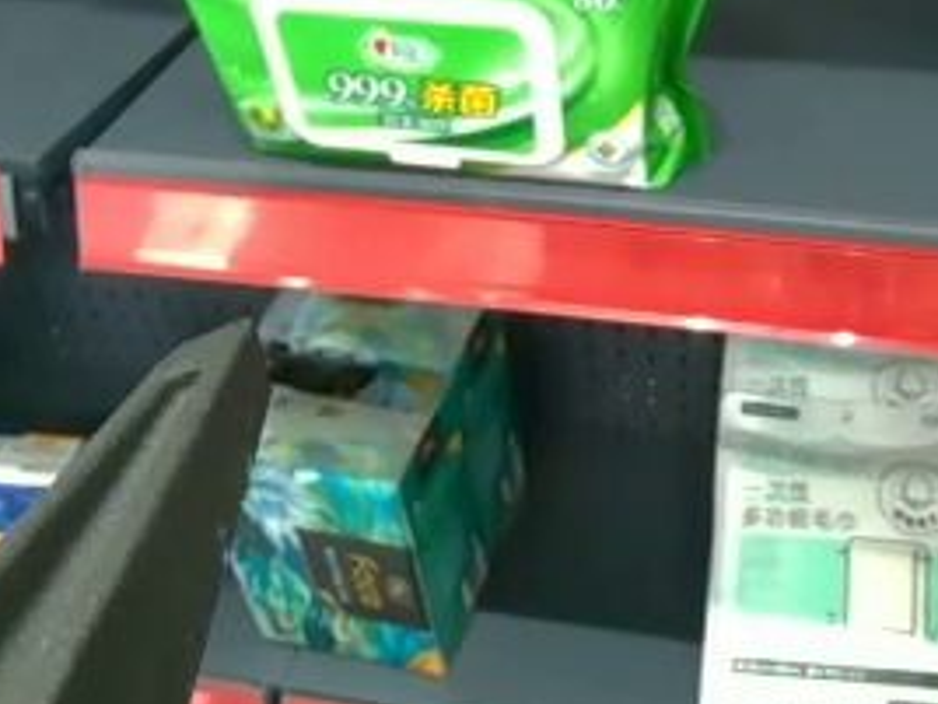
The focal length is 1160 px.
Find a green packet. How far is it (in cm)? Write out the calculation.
Position in the image: (446, 19)
Opposite edges: (193, 13), (690, 33)
Span in the image = sqrt((690 - 193)^2 + (33 - 13)^2) = 497 px
Actual span: about 17.7 cm
Distance = focal length * actual span / span in the image = 1160 * 17.7 / 497 = 41.3 cm
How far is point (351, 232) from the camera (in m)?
0.442
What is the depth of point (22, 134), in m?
0.457
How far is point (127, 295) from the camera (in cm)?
81.3
